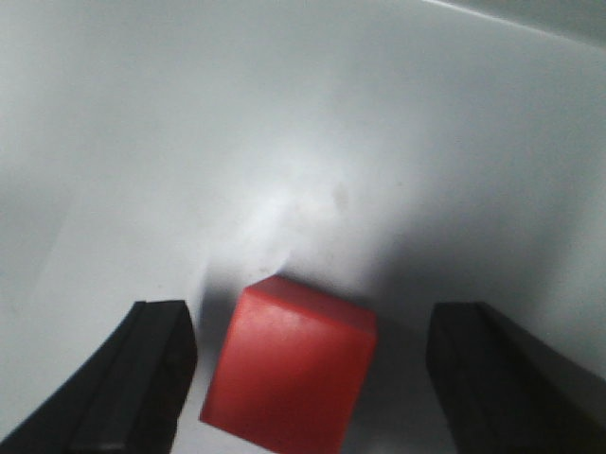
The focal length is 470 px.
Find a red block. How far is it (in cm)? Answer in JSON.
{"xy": [299, 344], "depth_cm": 10.9}
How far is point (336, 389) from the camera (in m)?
0.106
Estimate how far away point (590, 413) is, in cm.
6.8
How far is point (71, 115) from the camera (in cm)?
15.7
